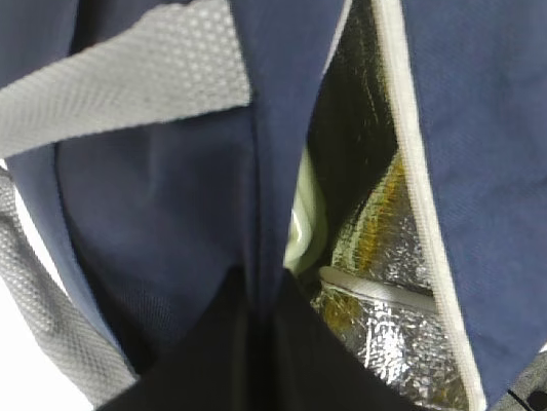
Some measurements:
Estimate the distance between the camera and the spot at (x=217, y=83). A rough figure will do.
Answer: About 94 mm from the camera.
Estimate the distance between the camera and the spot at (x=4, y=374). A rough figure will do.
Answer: About 344 mm from the camera.
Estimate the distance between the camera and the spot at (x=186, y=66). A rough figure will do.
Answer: About 93 mm from the camera.
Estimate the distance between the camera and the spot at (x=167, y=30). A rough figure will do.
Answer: About 91 mm from the camera.
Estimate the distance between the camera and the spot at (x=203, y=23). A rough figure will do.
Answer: About 90 mm from the camera.
